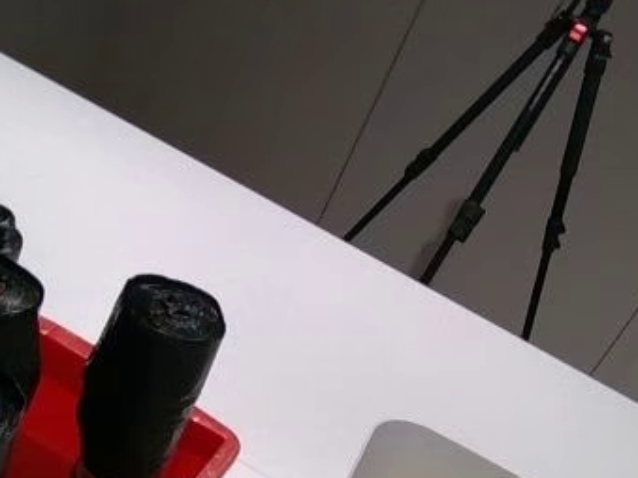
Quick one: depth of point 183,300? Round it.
Approximately 31 centimeters.
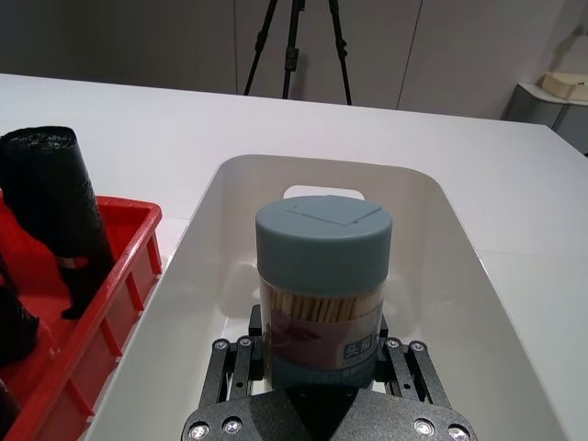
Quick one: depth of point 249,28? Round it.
Approximately 180 centimeters.
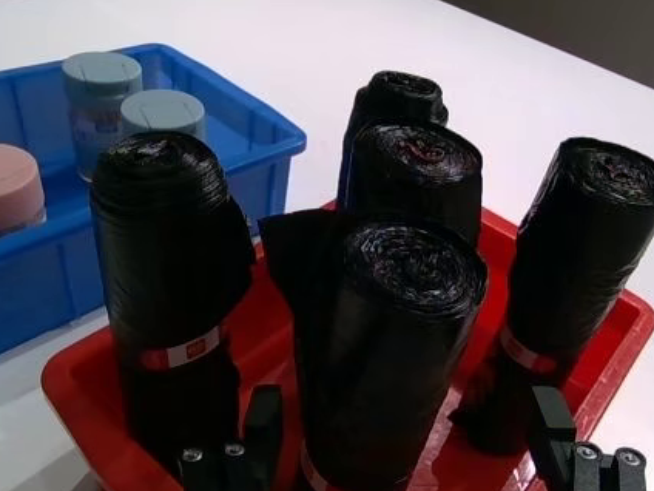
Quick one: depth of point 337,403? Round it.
Approximately 18 centimeters.
